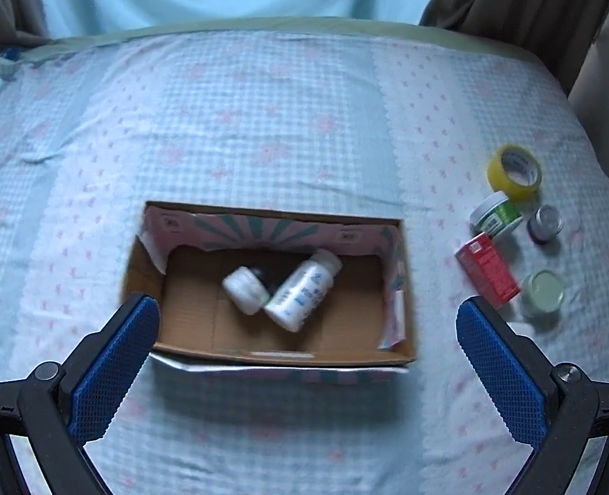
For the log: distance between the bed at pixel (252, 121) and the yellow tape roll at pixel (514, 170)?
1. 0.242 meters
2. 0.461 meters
2.
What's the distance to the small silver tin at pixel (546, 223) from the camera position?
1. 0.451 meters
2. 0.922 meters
1.
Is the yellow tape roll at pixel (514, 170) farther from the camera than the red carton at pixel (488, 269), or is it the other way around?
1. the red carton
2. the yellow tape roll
2.
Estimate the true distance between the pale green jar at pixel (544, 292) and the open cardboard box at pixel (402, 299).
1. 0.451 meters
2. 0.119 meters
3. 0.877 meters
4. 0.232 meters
4.
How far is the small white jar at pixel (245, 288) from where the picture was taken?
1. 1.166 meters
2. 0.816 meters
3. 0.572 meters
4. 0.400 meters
4.
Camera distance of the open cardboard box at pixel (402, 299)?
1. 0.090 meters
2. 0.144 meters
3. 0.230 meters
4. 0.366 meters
4.
